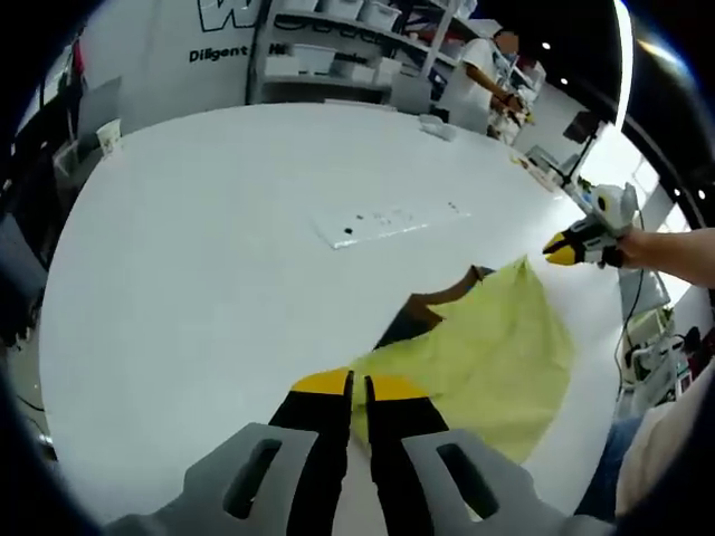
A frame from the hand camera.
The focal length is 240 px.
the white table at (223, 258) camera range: 0.215 meters.
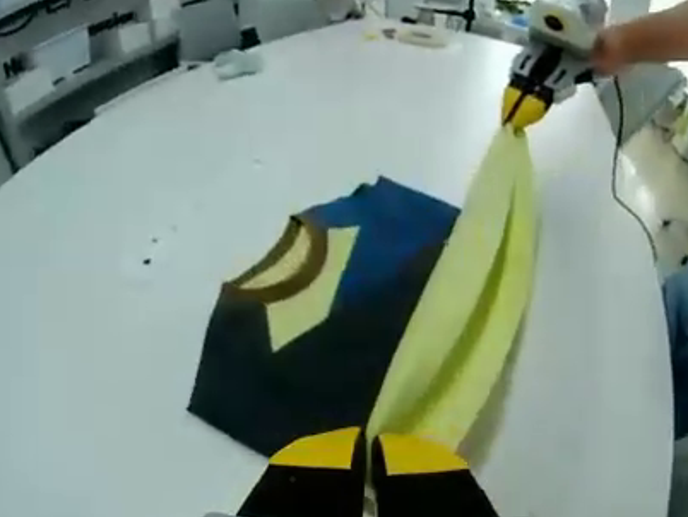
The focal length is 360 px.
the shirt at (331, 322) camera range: 0.316 meters.
